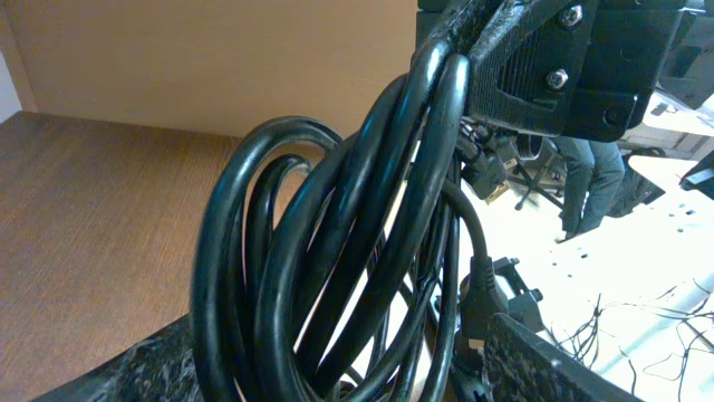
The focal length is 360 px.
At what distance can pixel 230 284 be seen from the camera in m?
0.080

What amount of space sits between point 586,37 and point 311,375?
0.144 m

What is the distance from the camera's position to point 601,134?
141 millimetres

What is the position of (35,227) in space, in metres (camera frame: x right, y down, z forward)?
(-0.461, 0.036, 0.512)

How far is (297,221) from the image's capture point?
7.9cm

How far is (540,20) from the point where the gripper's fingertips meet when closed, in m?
0.109

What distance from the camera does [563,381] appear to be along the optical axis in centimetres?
6.6

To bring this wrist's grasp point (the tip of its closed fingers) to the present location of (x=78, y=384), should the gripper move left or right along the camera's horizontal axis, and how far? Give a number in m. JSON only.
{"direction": "left", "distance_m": 0.044}

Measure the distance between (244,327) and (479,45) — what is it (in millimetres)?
97

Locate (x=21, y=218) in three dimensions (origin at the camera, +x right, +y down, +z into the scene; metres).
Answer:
(-0.486, 0.024, 0.519)

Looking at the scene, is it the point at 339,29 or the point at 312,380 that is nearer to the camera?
the point at 312,380

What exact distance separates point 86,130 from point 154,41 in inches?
8.92

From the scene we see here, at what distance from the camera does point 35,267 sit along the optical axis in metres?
0.462

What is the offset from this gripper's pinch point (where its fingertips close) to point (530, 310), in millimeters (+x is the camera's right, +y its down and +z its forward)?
(177, 78, 273)

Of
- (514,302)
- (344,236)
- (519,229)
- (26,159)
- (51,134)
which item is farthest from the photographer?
(519,229)

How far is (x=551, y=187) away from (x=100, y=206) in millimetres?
2844

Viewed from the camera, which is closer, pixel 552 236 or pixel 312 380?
pixel 312 380

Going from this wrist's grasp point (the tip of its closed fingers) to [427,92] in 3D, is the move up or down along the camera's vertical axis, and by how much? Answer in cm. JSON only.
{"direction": "up", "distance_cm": 6.0}

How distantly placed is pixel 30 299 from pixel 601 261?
2.133 feet

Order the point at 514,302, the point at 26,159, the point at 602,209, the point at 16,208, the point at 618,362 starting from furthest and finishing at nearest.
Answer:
the point at 602,209, the point at 618,362, the point at 26,159, the point at 16,208, the point at 514,302

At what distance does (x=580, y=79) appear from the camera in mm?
139

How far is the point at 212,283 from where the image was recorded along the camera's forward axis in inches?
3.00

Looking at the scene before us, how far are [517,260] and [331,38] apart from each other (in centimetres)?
56.1

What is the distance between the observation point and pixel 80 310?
1.413 ft

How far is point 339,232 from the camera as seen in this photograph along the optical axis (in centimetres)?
8.2

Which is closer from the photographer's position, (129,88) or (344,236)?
(344,236)

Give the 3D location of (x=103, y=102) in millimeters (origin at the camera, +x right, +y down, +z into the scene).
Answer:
(-530, -207, 747)
